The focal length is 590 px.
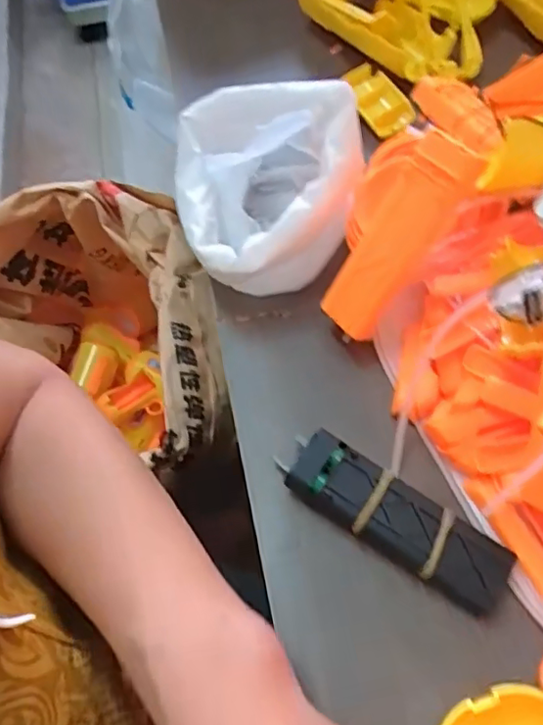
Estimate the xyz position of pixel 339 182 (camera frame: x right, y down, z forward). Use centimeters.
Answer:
(3.7, -9.7, 31.6)

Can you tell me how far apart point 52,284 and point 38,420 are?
594mm

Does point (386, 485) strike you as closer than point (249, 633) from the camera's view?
No

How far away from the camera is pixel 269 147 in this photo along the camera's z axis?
39.7 cm

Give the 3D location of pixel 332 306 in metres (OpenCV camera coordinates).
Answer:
(0.033, -0.031, 0.320)

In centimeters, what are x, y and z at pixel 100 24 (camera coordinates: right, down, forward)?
(-44.1, -87.2, 150.3)

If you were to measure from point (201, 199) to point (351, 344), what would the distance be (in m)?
0.12

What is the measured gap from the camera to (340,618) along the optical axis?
274 millimetres

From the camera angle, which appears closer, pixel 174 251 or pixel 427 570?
pixel 427 570

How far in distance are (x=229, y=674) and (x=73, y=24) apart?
182.3 centimetres

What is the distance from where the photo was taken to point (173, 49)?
0.86m

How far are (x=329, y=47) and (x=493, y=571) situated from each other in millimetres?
401

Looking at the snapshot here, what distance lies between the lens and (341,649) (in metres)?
0.27

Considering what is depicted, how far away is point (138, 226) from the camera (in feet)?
2.03

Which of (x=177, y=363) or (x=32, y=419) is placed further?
(x=177, y=363)

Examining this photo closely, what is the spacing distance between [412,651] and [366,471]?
81 mm

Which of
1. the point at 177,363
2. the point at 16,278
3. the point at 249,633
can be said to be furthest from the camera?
the point at 16,278

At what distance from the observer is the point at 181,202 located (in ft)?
1.09

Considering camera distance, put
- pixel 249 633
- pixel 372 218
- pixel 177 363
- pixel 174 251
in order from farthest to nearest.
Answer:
pixel 174 251, pixel 177 363, pixel 372 218, pixel 249 633

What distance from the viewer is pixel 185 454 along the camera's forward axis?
49.1 centimetres

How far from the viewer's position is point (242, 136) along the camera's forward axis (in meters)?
0.38

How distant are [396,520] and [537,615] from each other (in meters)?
0.07

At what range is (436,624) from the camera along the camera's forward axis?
0.27 metres
